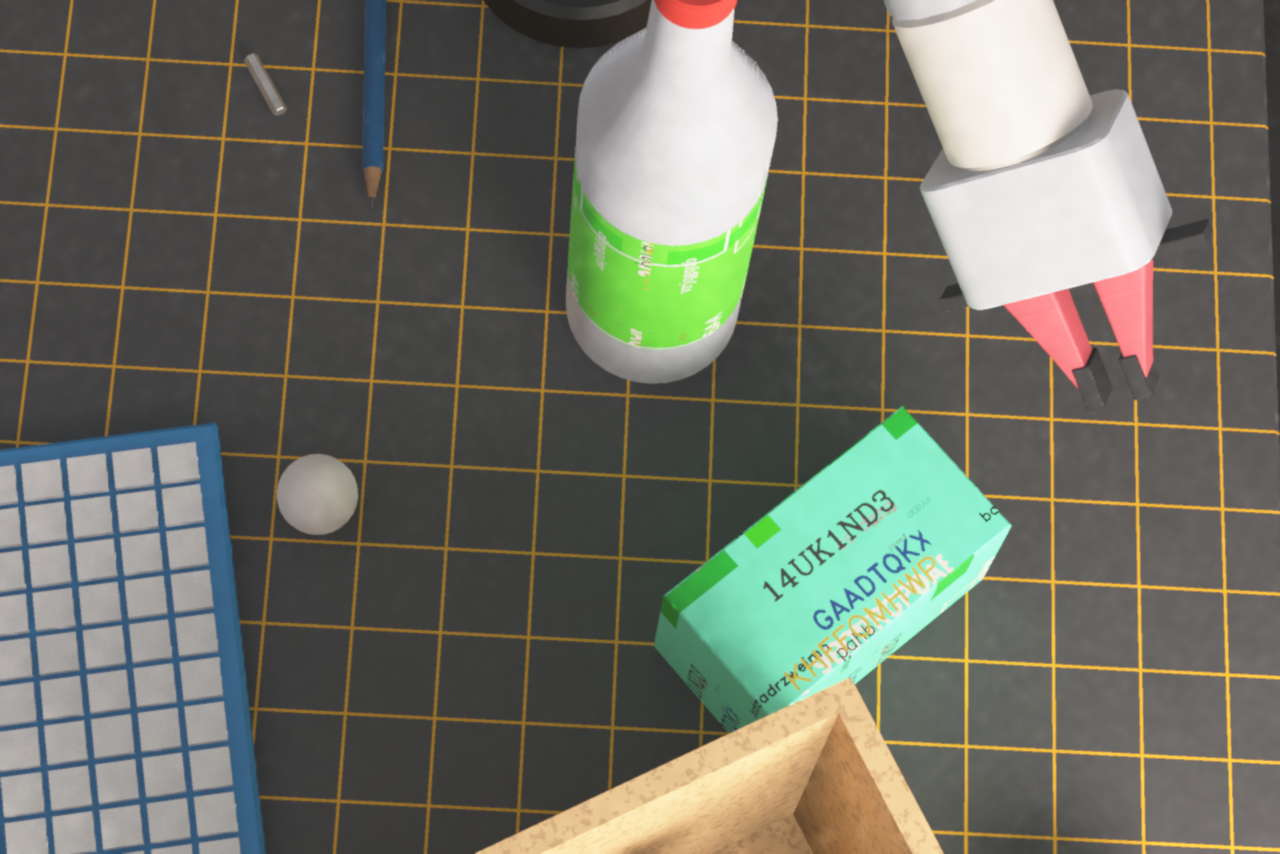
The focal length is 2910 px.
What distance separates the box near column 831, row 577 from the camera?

116.5 centimeters.

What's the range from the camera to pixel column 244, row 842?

117.8 centimeters.

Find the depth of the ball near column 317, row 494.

121.0 centimeters.

